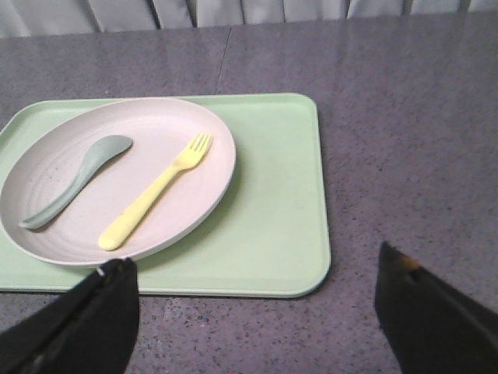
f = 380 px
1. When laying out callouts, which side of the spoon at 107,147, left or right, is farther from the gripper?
left
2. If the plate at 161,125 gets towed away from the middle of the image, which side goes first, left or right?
left
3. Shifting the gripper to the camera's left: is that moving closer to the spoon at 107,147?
yes
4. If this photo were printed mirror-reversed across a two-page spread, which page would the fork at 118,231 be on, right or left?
right
